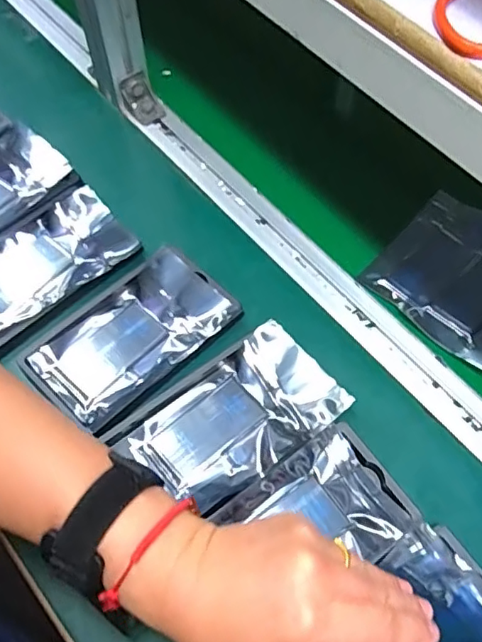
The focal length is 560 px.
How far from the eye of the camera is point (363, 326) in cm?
47.9

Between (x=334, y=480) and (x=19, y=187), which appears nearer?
(x=334, y=480)

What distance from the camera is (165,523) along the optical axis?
0.284 meters

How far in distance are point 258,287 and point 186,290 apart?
66 mm

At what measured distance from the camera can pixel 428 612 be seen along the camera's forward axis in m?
0.285

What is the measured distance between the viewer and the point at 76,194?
20.34 inches

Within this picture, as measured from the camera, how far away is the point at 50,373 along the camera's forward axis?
445 mm

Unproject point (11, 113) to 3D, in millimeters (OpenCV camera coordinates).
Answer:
(-219, -197, 567)

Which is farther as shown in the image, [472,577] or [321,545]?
[472,577]

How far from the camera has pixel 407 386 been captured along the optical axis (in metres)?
0.451

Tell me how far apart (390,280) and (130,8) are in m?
0.333

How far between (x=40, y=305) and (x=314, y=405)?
0.237 m

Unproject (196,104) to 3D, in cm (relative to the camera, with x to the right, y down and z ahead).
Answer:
(-4.8, -24.5, 65.5)

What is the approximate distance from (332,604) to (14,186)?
17.77 inches

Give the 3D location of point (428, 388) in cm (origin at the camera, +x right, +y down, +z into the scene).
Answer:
(15.5, 5.6, 45.0)

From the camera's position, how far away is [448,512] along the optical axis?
39.0 centimetres

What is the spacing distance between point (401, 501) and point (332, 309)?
0.177m

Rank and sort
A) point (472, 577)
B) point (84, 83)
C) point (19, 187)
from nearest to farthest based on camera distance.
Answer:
point (472, 577) < point (19, 187) < point (84, 83)

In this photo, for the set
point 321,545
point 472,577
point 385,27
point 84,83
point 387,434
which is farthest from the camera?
point 84,83

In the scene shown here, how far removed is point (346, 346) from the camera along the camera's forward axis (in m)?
0.471

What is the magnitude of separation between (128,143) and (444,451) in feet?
1.360

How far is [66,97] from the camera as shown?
596 millimetres

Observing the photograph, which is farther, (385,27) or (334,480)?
(334,480)
